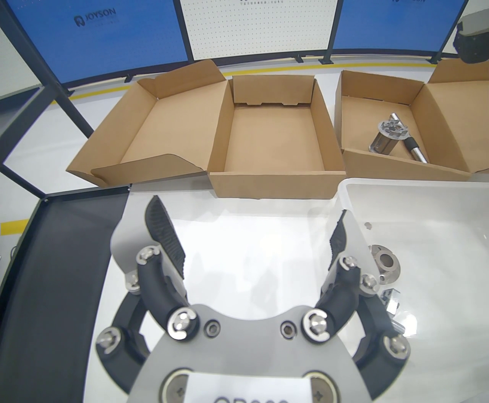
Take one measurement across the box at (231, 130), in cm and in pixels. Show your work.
True span: about 45.5 cm
Endpoints: (104, 119), (335, 139)
Apparent span = sqrt((335 - 104)^2 + (139 - 119)^2) = 232 px
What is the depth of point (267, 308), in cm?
23.9
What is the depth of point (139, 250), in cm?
8.6
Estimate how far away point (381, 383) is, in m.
0.053
